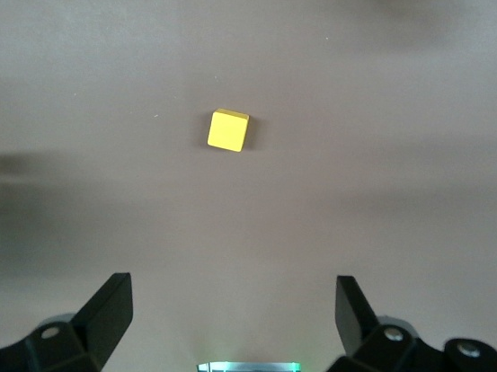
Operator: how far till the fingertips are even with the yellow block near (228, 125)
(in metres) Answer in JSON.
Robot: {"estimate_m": 0.349}
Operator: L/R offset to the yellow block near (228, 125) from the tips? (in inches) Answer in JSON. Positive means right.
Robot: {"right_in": -1.2}
